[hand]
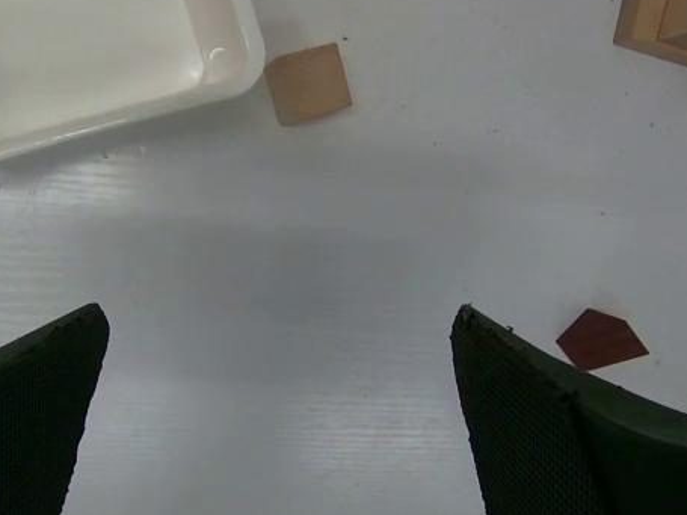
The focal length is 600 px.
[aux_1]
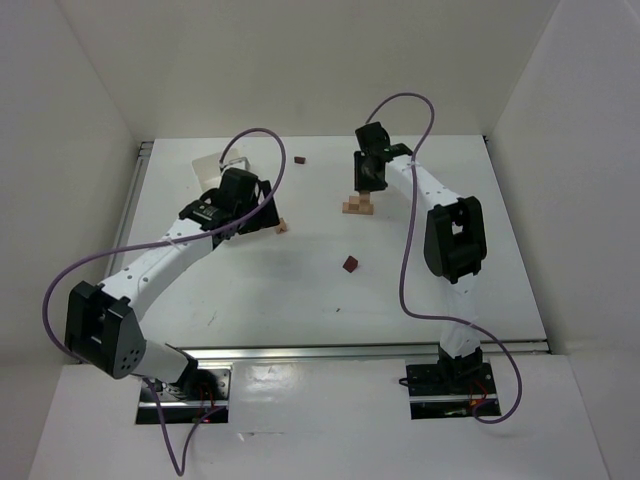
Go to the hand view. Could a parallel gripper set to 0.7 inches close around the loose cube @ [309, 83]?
nope

